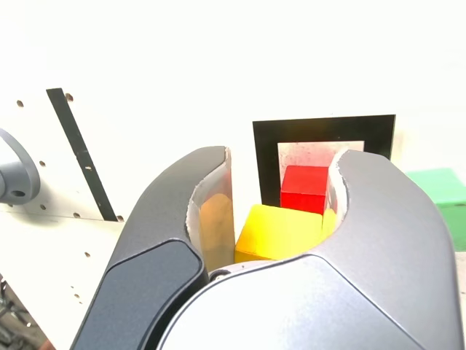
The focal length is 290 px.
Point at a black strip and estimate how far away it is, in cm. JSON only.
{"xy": [57, 98], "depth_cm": 25.9}
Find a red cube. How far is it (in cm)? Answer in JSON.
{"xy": [303, 191], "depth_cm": 19.4}
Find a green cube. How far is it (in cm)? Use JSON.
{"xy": [440, 184], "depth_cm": 18.3}
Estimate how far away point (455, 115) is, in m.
0.177
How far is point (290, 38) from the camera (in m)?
0.182
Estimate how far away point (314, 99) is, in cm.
19.6
